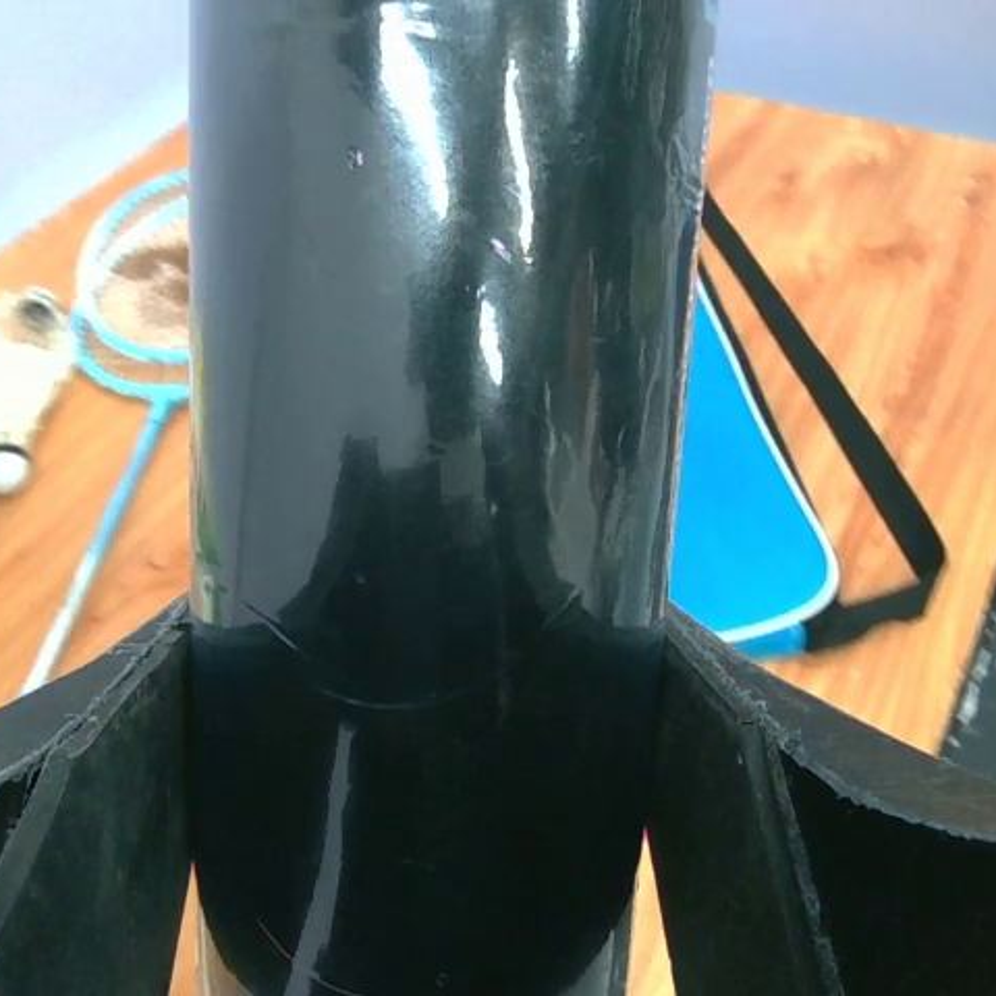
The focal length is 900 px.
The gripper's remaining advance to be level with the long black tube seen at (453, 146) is 0.006 m.
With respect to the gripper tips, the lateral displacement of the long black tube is 0.003 m right.
